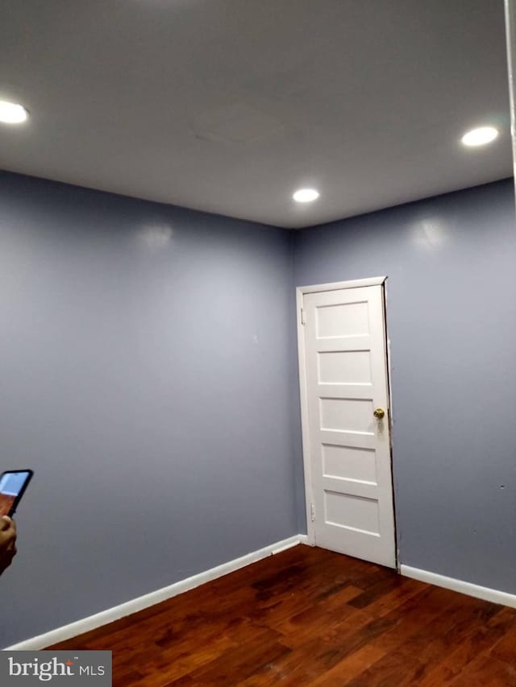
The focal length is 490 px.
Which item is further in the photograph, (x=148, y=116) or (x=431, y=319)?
(x=431, y=319)

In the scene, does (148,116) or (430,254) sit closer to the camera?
(148,116)

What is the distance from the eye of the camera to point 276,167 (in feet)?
8.64

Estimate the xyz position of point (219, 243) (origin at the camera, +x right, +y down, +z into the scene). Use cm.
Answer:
(-28, -73, 358)

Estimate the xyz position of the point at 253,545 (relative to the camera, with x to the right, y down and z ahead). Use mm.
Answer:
(-33, 1517, 3676)

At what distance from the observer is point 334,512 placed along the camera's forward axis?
150 inches

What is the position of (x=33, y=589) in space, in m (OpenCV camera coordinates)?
(-1.17, 1.29, 2.56)

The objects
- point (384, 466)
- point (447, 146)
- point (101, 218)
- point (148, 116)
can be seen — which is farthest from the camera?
point (384, 466)

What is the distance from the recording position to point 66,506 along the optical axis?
2.71 metres

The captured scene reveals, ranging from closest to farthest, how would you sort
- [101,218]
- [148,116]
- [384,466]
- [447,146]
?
[148,116] → [447,146] → [101,218] → [384,466]

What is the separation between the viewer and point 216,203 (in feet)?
10.7

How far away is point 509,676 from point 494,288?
79.6 inches

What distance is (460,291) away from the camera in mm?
3109

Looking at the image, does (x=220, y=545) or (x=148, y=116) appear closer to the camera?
(x=148, y=116)

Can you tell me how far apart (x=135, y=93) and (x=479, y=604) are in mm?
3253

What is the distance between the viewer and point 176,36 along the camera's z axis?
153 cm

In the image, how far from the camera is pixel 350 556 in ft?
12.1

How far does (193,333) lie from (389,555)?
81.9 inches

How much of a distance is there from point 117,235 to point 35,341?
82cm

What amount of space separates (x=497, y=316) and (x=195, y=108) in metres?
2.11

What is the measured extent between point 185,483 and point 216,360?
869mm

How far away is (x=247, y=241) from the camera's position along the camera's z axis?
377cm

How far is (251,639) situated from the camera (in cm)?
265
